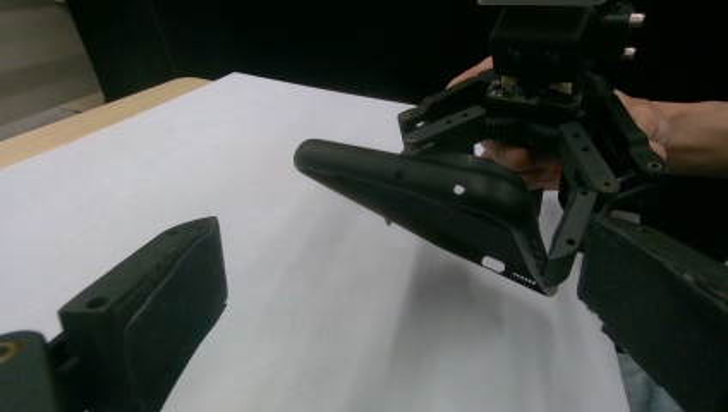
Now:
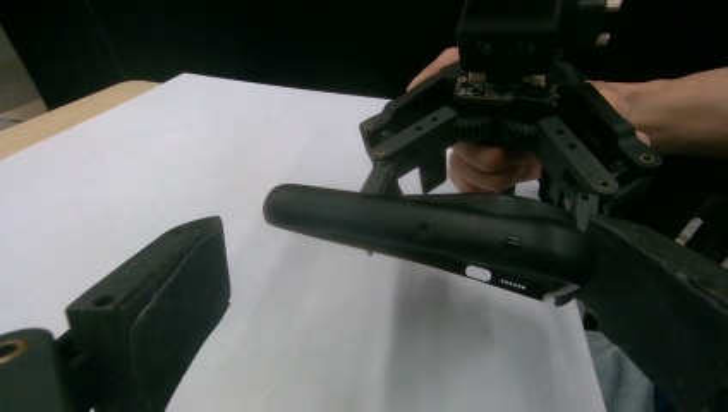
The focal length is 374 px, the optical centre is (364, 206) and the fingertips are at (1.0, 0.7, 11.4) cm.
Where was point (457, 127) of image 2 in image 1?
[484, 125]
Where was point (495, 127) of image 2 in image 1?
[520, 128]
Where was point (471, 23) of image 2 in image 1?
[503, 30]
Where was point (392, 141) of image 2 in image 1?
[423, 130]
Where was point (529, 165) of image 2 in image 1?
[555, 171]
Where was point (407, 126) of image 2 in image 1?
[439, 119]
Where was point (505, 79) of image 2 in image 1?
[534, 85]
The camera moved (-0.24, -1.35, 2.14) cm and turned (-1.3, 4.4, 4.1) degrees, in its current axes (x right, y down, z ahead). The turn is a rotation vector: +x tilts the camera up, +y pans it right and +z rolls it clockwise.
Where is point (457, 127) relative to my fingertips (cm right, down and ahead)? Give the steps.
Match in image 1: (484, 125)
Lens distortion: small
Corrected for the turn = (484, 125) rotated by (1.3, -4.4, -4.1) degrees = (447, 111)
Shift in y = 111 - 127 = -16 px
Pixels from centre = 111 - 206 = -95 px
Depth = (focal length · move down - pixels from centre · move ahead) / shift = (374 · (-1.35) - (-95) · 2.14) / (-16) = (-504.9 - (-203.3)) / (-16) = -301.6 / (-16) = 18.9 cm
Right of the camera = (x - centre x) · depth / focal length = (457 - 364) · 18.9 / 374 = 4.7 cm
Down from the camera = (y - centre y) · depth / focal length = (127 - 206) · 18.9 / 374 = -4.0 cm
From the fingertips = (right, down, depth) - fingertips = (4.7, -4.0, 18.9) - (1.0, 0.7, 11.4) = (3.7, -4.7, 7.5) cm
If I closed now, would that point be between the fingertips? no
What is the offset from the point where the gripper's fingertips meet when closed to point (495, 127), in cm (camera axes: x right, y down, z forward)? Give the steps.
Match in image 1: (520, 128)
Lens distortion: small
Corrected for the turn = (520, 128) rotated by (1.3, -4.4, -4.1) degrees = (482, 112)
Shift in y = 112 - 127 = -15 px
Pixels from centre = 112 - 206 = -94 px
Depth = (focal length · move down - pixels from centre · move ahead) / shift = (374 · (-1.35) - (-94) · 2.14) / (-15) = (-504.9 - (-201.16)) / (-15) = -303.74 / (-15) = 20.2 cm
Right of the camera = (x - centre x) · depth / focal length = (495 - 364) · 20.2 / 374 = 7.1 cm
Down from the camera = (y - centre y) · depth / focal length = (127 - 206) · 20.2 / 374 = -4.3 cm
From the fingertips = (right, down, depth) - fingertips = (7.1, -4.3, 20.2) - (1.0, 0.7, 11.4) = (6.1, -5.0, 8.8) cm
If I closed now, would that point be between the fingertips? no
